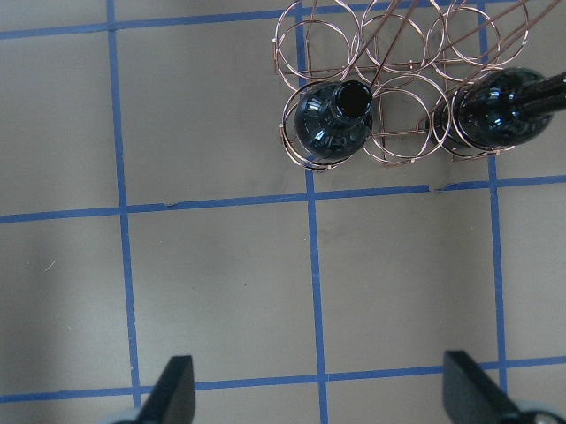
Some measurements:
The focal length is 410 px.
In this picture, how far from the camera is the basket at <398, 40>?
I'd estimate 529 mm.
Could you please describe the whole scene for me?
A coppery wire rack with looping rings stands at the top of the view, holding two dark bottles. The surface beneath it is a plain greyish-beige with a grid of blue lines, and most of it is empty. Two dark, blurry gripper fingertips show at the bottom edge.
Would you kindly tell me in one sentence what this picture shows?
The picture shows a view from above of two dark bottles in a copper-coloured wire rack on a pale surface marked with blue grid lines, with dark gripper tips at the bottom edge.
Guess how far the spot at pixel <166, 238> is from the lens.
Its depth is about 534 mm.
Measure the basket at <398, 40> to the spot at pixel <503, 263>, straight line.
roughly 323 mm
